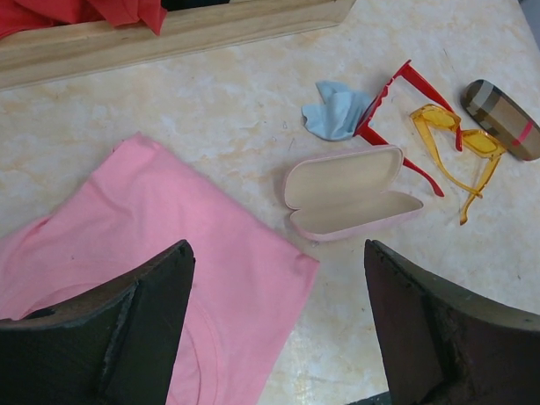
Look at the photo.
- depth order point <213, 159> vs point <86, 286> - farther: point <213, 159>
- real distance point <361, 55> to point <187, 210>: 35.5 cm
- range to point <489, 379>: 6.0 cm
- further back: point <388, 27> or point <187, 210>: point <388, 27>
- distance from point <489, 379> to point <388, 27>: 58.8 cm
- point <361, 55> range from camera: 49.7 cm
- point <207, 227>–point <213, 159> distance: 8.6 cm
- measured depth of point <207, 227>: 31.9 cm
